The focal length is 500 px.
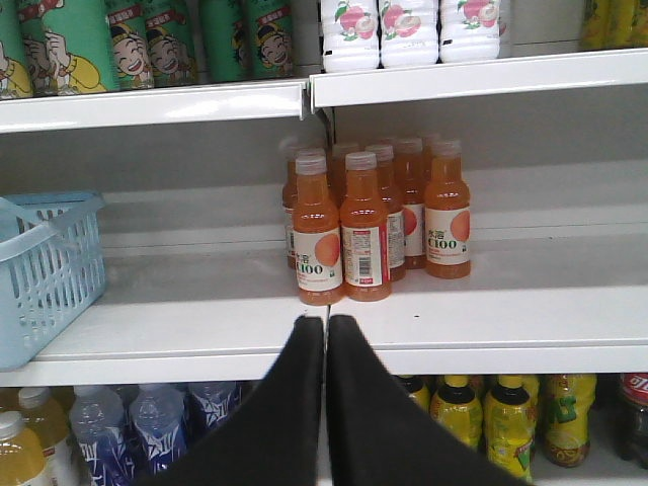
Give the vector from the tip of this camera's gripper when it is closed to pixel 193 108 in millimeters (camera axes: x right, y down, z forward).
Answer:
(-127, -148, 368)

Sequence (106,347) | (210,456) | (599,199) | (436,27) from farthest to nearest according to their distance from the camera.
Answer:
(599,199) > (106,347) > (436,27) > (210,456)

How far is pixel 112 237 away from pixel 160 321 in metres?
0.330

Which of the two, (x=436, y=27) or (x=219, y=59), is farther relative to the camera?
(x=219, y=59)

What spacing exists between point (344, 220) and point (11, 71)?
0.407 meters

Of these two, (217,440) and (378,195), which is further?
(378,195)

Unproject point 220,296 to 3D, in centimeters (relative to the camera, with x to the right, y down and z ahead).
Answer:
(-15.2, 9.7, 73.3)

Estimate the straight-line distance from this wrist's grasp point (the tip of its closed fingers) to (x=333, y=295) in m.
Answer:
0.561

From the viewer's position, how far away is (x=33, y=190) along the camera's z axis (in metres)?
0.915

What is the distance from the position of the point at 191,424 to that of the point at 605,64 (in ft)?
2.331

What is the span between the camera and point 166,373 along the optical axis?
58.9cm

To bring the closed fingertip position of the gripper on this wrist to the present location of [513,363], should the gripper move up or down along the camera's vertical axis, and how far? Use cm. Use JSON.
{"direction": "down", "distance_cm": 11.7}

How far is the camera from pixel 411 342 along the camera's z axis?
1.874 ft

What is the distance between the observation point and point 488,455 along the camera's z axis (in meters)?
0.691

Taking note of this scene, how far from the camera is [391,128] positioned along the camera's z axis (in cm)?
84.4

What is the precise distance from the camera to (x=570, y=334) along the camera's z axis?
1.840ft

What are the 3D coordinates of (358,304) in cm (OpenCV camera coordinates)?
(4.6, 10.0, 67.4)

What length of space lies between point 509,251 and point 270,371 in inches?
30.67

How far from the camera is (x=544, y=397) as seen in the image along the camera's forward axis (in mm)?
740

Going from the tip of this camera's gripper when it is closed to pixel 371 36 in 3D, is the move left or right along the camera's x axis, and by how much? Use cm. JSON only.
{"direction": "right", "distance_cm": 5.0}

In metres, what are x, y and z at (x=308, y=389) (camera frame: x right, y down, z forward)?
(-0.003, 0.027, 0.084)

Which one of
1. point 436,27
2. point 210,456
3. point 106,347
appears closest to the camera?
point 210,456

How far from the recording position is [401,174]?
28.99 inches

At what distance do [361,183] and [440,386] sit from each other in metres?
0.295

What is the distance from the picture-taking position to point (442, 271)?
725mm

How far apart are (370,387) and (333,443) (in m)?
0.026

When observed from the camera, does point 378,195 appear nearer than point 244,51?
Yes
